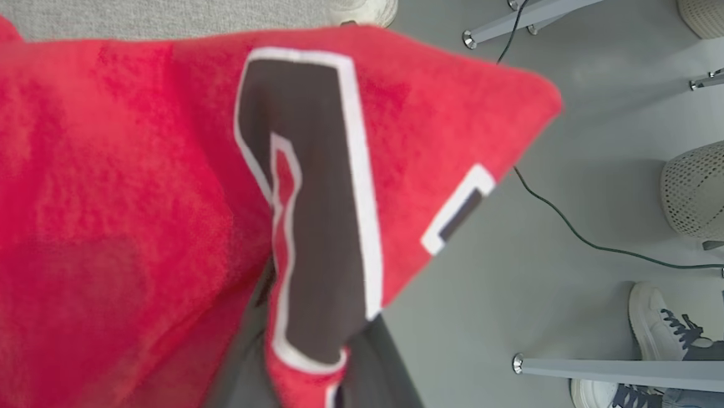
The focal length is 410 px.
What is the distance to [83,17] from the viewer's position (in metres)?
0.16

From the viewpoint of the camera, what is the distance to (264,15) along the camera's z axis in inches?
9.18

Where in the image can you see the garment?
(12, 241)

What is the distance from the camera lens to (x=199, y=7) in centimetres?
20.1

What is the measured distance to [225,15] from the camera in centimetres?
21.2

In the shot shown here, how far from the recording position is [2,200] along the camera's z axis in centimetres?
11.2

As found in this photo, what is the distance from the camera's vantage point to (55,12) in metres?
0.15
